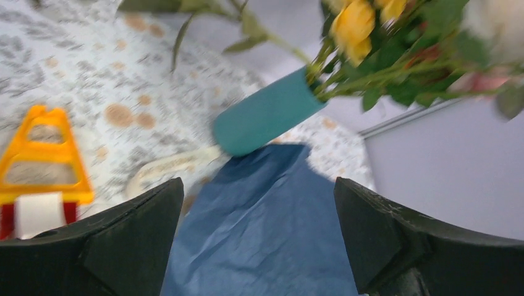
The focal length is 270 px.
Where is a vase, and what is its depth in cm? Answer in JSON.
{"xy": [266, 114], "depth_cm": 43.9}
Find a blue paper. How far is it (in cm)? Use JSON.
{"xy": [259, 242], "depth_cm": 49.1}
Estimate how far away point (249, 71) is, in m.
0.680
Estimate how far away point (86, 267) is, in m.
0.067
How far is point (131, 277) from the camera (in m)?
0.091
